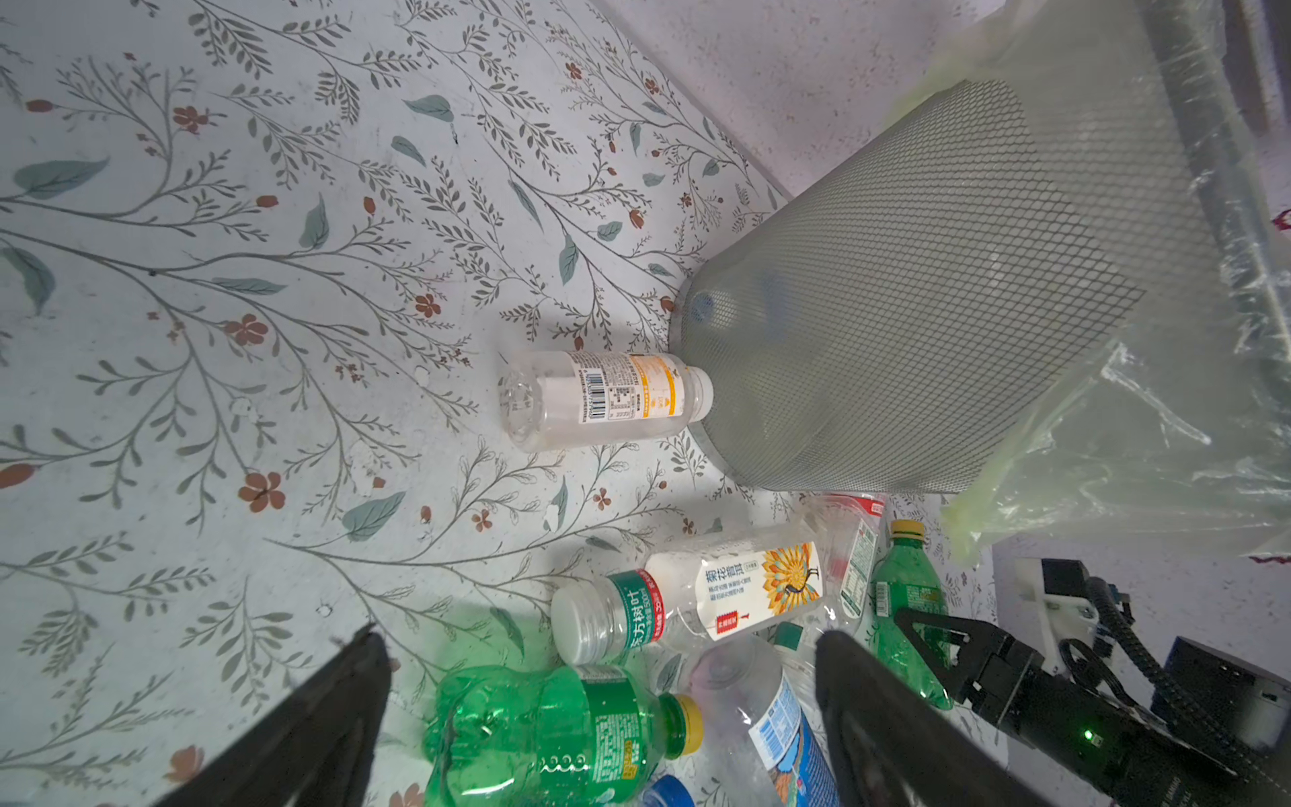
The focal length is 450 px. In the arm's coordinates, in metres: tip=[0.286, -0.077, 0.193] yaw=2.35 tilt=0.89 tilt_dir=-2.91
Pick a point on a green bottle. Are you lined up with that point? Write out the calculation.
Green bottle: pixel (567, 735)
Where the gripper would land if lowered vertically: (418, 581)
Gap right in the picture ≈ 0.064 m
Gap up in the picture ≈ -0.066 m
Picture right, in the arm's axes = (cos(yaw), sin(yaw)) = (cos(2.35), sin(2.35)) = (-0.703, 0.711)
Picture up, in the arm's axes = (-sin(yaw), cos(yaw)) = (-0.711, -0.703)
Move = gap right · picture right + gap up · picture up = 0.064 · (-0.703, 0.711) + (-0.066) · (-0.711, -0.703) = (0.002, 0.092) m
Goal = tip + move = (0.286, -0.077) + (0.002, 0.092) = (0.288, 0.015) m
Length of the move = √(0.002² + 0.092²) = 0.092 m
Lined up (within 0.02 m)? 0.092 ≥ 0.02, so no
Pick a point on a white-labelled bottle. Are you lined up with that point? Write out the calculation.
White-labelled bottle: pixel (575, 399)
Where the gripper would land if lowered vertically: (418, 581)
Gap right in the picture ≈ 0.064 m
Gap up in the picture ≈ 0.092 m
Picture right, in the arm's axes = (cos(yaw), sin(yaw)) = (cos(2.35), sin(2.35)) = (-0.703, 0.711)
Picture up, in the arm's axes = (-sin(yaw), cos(yaw)) = (-0.711, -0.703)
Move = gap right · picture right + gap up · picture up = 0.064 · (-0.703, 0.711) + 0.092 · (-0.711, -0.703) = (-0.110, -0.019) m
Goal = tip + move = (0.286, -0.077) + (-0.110, -0.019) = (0.176, -0.096) m
Length of the move = √((-0.110)² + (-0.019)²) = 0.112 m
Lined up (within 0.02 m)? 0.112 ≥ 0.02, so no
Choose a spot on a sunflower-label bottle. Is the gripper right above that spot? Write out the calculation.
Sunflower-label bottle: pixel (733, 584)
Where the gripper would land if lowered vertically: (418, 581)
Gap right in the picture ≈ 0.179 m
Gap up in the picture ≈ -0.008 m
Picture right, in the arm's axes = (cos(yaw), sin(yaw)) = (cos(2.35), sin(2.35)) = (-0.703, 0.711)
Picture up, in the arm's axes = (-sin(yaw), cos(yaw)) = (-0.711, -0.703)
Move = gap right · picture right + gap up · picture up = 0.179 · (-0.703, 0.711) + (-0.008) · (-0.711, -0.703) = (-0.120, 0.133) m
Goal = tip + move = (0.286, -0.077) + (-0.120, 0.133) = (0.166, 0.056) m
Length of the move = √((-0.120)² + 0.133²) = 0.179 m
Lined up (within 0.02 m)? 0.179 ≥ 0.02, so no
